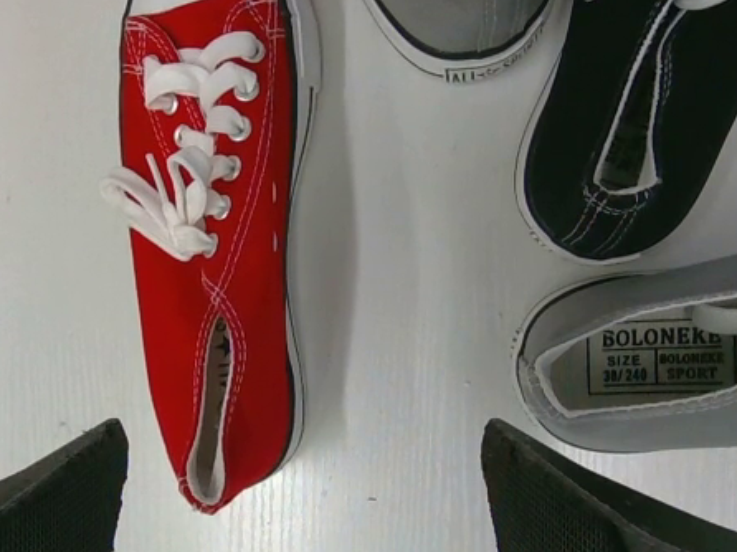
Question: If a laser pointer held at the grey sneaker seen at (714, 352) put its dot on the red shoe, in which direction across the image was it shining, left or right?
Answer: left

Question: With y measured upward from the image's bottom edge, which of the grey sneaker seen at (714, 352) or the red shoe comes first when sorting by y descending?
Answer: the red shoe

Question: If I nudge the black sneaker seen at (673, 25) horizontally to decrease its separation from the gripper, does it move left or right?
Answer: left

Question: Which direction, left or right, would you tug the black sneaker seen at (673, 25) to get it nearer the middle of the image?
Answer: left

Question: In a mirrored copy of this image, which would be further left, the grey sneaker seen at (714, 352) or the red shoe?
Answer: the grey sneaker

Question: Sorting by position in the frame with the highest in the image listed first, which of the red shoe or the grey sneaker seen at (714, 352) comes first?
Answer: the red shoe

